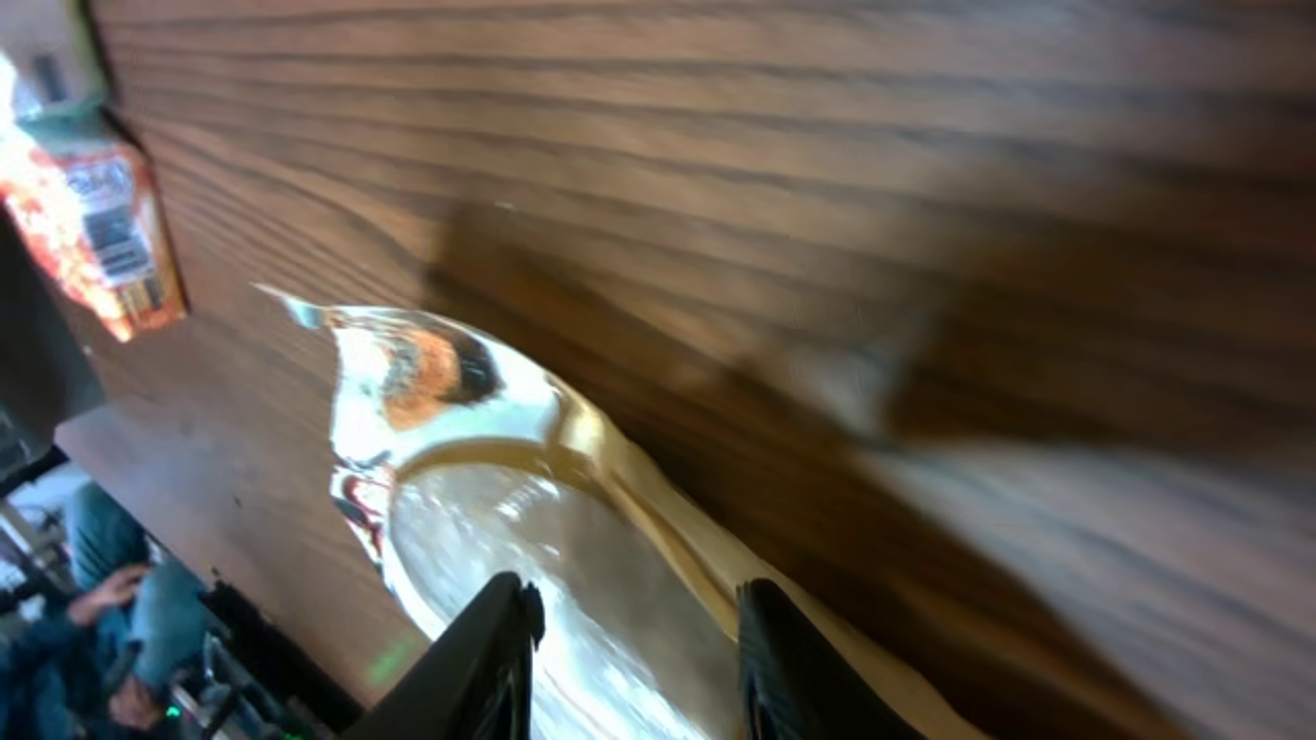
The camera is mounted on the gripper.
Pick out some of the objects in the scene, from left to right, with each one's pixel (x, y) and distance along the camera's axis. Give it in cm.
orange snack packet: [81, 200]; 19.9 cm
clear plastic food package: [463, 461]; 11.7 cm

